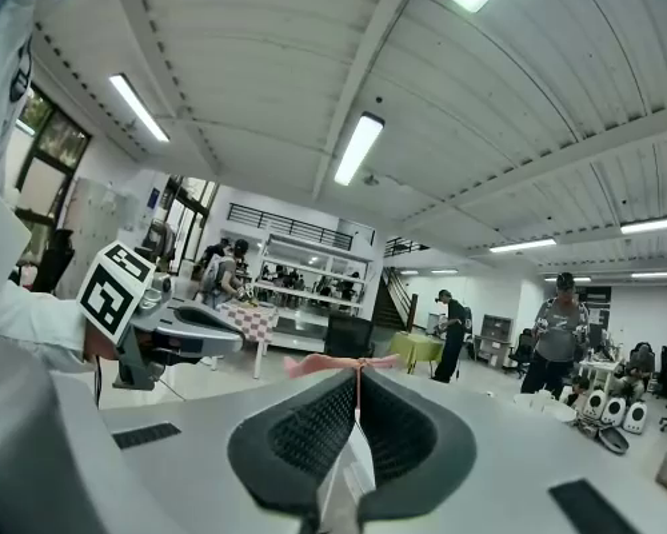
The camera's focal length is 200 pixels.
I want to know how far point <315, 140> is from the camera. Its depth is about 2.60 meters.
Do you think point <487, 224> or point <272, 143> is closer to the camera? Point <272, 143> is nearer.
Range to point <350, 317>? 2.35 meters.
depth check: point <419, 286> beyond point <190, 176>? Yes
